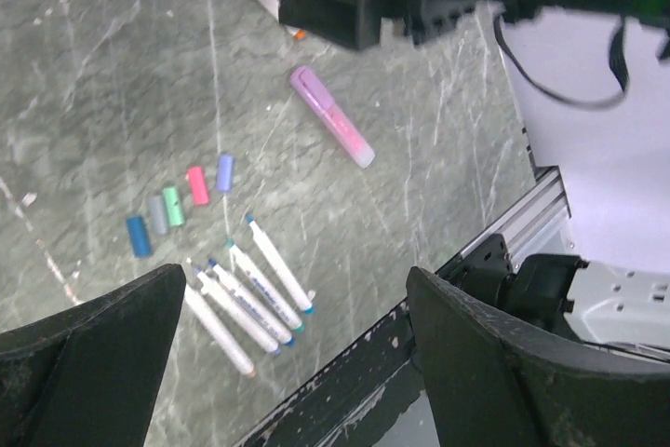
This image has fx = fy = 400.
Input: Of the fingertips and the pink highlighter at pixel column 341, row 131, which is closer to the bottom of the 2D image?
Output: the fingertips
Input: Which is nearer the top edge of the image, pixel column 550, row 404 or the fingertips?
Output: the fingertips
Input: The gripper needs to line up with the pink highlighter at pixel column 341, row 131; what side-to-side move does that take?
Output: right: 1.3 inches
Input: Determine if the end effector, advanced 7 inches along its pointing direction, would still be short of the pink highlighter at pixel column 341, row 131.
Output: yes
